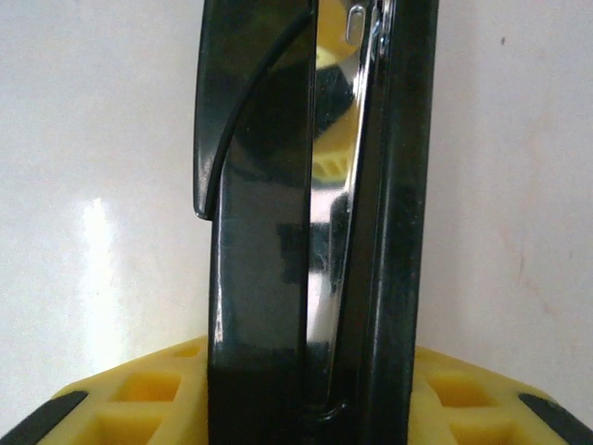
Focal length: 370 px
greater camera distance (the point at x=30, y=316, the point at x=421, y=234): the point at x=30, y=316
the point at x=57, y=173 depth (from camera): 0.10 m
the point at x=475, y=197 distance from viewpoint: 0.10 m
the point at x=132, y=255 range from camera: 0.10 m
